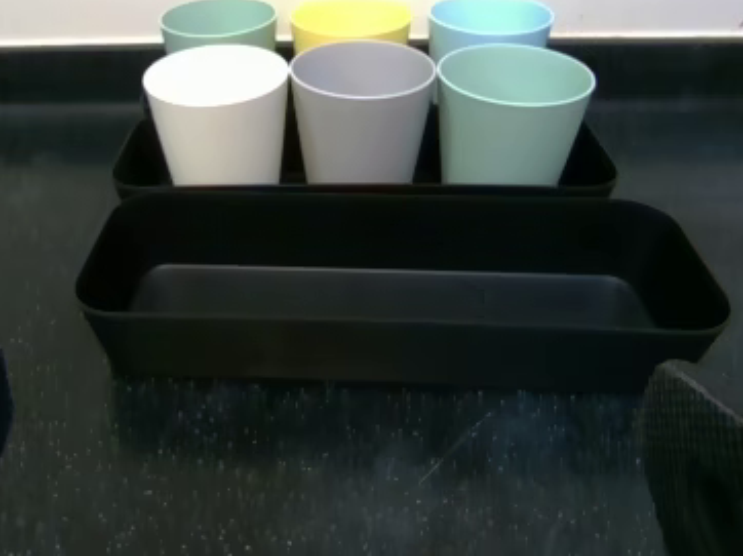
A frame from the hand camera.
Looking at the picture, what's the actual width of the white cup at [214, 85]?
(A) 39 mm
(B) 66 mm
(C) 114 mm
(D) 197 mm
B
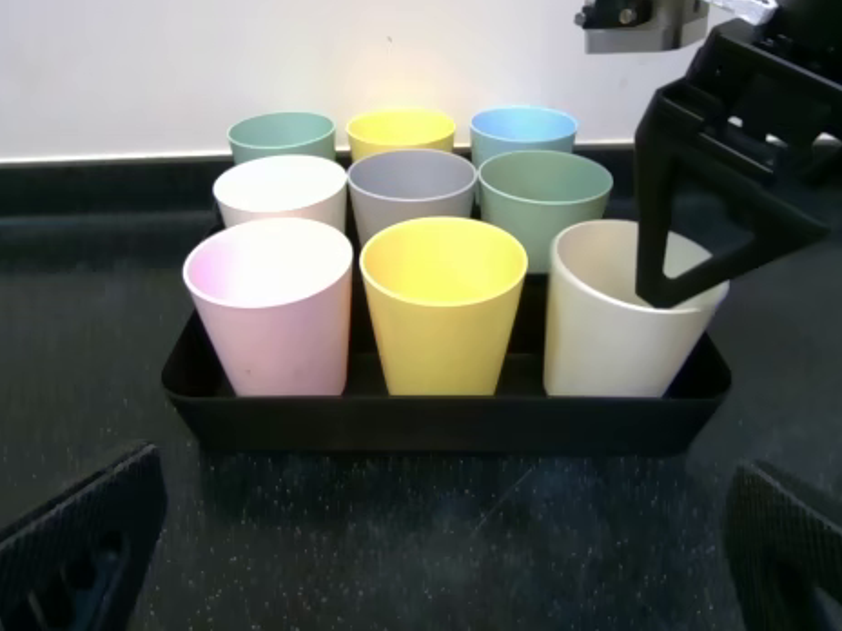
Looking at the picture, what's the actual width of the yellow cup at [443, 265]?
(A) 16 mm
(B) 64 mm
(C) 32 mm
B
